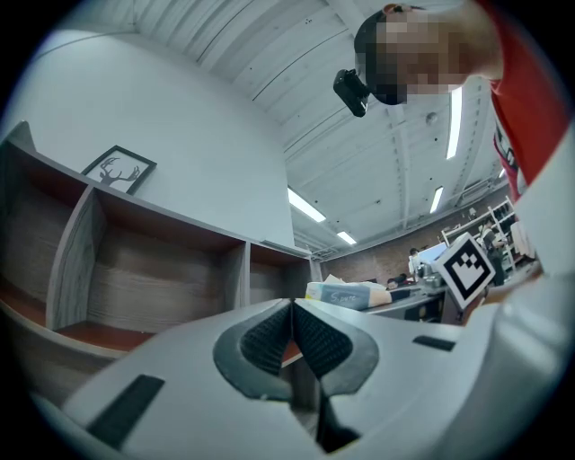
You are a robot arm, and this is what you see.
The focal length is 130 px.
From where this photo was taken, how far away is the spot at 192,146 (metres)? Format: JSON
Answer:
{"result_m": 0.410}
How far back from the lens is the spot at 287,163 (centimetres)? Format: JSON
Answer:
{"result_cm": 192.2}
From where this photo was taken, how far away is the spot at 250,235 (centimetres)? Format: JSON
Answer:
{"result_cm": 47.9}
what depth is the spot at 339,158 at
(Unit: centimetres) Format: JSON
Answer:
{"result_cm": 187.6}
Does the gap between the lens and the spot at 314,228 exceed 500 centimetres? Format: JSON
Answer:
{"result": false}
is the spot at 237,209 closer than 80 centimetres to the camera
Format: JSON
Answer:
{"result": true}
